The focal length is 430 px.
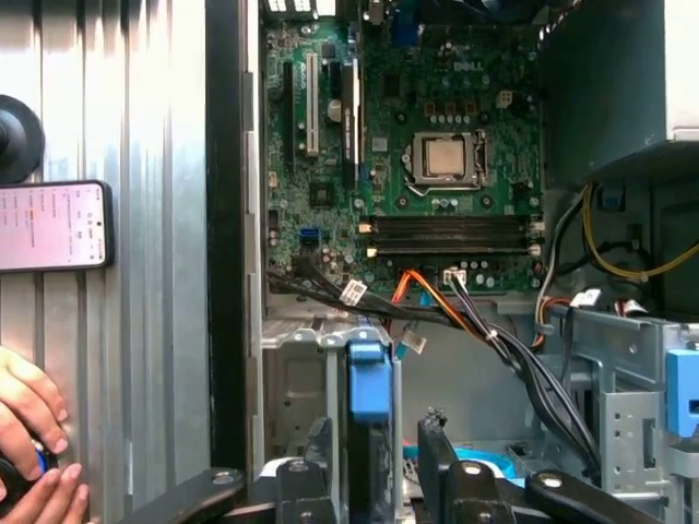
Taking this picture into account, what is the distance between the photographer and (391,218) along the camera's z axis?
0.373m

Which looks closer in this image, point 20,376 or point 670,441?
point 670,441

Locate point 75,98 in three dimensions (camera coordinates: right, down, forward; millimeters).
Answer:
(-252, -155, 393)

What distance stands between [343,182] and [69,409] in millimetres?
327

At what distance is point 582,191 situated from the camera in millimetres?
376

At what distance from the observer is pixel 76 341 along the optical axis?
0.392m

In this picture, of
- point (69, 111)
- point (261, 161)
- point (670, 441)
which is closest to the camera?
point (670, 441)

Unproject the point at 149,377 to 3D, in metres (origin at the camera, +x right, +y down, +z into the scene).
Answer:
(-0.185, 0.101, 0.395)

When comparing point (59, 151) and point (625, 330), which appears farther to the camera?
point (59, 151)

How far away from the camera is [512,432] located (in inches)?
15.90

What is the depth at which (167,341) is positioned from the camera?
395 mm

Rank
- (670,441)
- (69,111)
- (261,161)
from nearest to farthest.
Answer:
(670,441), (261,161), (69,111)

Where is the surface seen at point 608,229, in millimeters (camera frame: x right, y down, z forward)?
(240, -35, 397)

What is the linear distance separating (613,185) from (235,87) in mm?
347

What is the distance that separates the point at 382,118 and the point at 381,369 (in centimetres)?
23.6

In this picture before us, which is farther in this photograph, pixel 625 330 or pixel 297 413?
pixel 297 413

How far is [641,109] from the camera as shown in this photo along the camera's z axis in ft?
0.866

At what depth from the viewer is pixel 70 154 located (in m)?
0.392

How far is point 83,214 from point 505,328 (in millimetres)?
394

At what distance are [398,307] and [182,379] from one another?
0.715 feet

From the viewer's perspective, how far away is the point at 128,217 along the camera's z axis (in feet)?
1.287

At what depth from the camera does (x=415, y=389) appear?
1.319ft

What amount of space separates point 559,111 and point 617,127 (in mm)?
89
